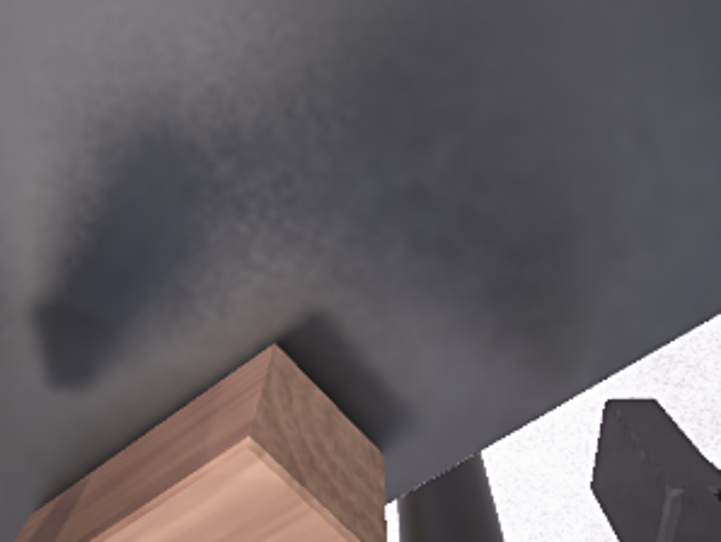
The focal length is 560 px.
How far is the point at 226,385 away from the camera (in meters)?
0.112

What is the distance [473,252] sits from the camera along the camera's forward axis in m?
0.105

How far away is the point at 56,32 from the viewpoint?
3.49 inches

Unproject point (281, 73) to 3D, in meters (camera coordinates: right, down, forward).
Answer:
(-0.013, -0.033, 0.091)

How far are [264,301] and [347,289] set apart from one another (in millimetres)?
16

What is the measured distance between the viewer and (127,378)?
0.118m

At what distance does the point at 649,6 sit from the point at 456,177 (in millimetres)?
40

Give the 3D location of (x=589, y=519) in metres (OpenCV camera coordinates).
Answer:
(0.523, 0.565, 1.356)

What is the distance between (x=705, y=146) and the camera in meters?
0.096

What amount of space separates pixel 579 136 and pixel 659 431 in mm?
48

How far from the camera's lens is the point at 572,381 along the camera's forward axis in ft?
0.384

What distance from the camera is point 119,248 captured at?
105mm

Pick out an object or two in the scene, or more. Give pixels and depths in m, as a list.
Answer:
- block [189,540]: 0.097 m

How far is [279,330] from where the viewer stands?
0.113 m
